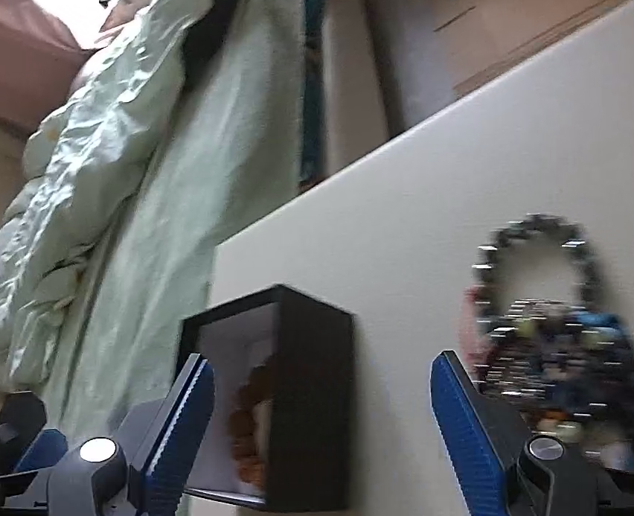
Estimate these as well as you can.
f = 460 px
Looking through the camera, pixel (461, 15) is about 97.0cm away.
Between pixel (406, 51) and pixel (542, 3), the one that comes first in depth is pixel (542, 3).
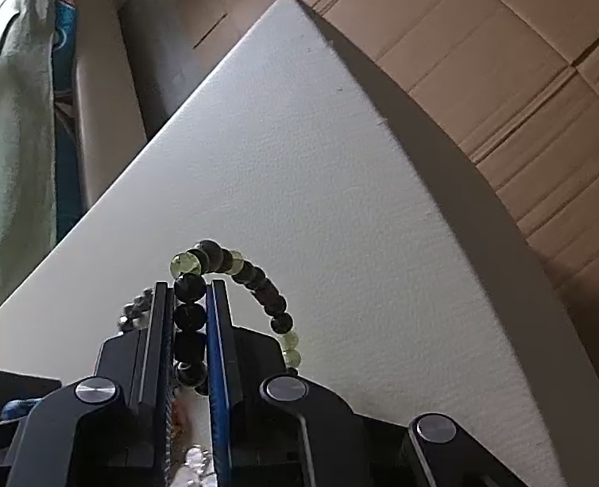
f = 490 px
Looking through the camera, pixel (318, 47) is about 22.5cm away.
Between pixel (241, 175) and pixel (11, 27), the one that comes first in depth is pixel (241, 175).
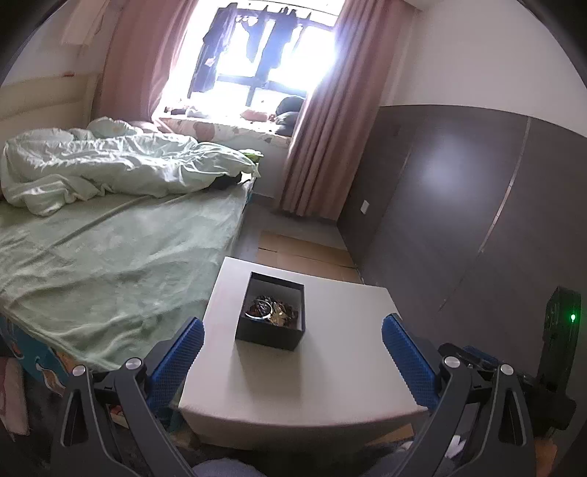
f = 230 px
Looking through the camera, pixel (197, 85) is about 166.6cm away.
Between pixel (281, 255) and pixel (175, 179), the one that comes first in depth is pixel (175, 179).
